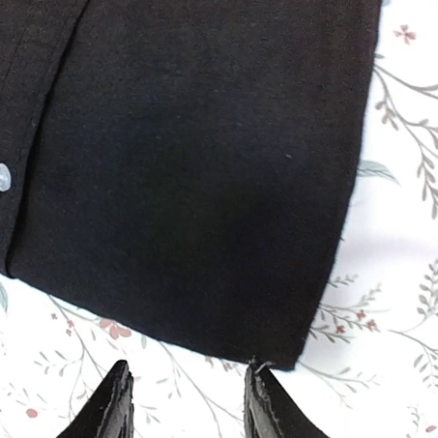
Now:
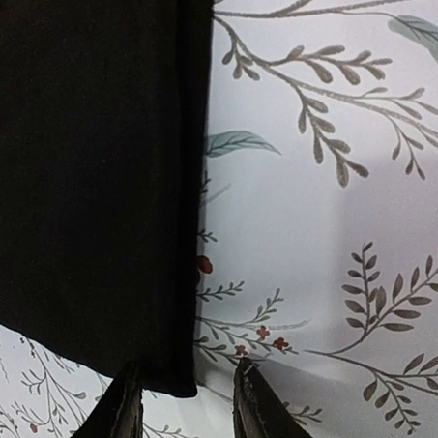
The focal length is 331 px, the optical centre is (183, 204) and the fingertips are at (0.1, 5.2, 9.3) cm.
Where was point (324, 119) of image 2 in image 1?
[431, 173]
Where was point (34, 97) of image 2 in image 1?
[201, 61]
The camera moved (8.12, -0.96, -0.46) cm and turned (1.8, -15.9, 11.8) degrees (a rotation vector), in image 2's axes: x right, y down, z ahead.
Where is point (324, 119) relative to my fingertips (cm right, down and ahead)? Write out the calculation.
In image 1: (431, 173)
Lens distortion: too large to triangulate
Depth ~ 7.9 cm
Right of the camera ~ 3.7 cm
Down from the camera ~ -2.2 cm
From the fingertips = (right, down, depth) - fingertips = (3.7, -2.2, 7.9) - (0.1, 5.2, 9.3) = (3.6, -7.4, -1.4) cm
Between the fingers? no
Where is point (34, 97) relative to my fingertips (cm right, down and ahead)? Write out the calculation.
In image 1: (201, 61)
Lens distortion: large, but it has little effect on this depth
Without the rotation = (201, 61) rotated by (-1.8, 15.9, -11.8) degrees = (265, 57)
Shift in x = 265 - 34 = 231 px
Pixels from centre = 265 - 183 = 82 px
Depth = (focal length * move right - pixels from centre * move ahead) / shift = (331 * 8.12 - 82 * (-0.46)) / 231 = (2687.72 - (-37.72)) / 231 = 2725.44 / 231 = 11.8 cm
Right of the camera ~ -6.0 cm
Down from the camera ~ -4.3 cm
From the fingertips = (right, down, depth) - fingertips = (-6.0, -4.3, 11.8) - (0.1, 5.2, 9.3) = (-6.1, -9.5, 2.5) cm
Between the fingers? no
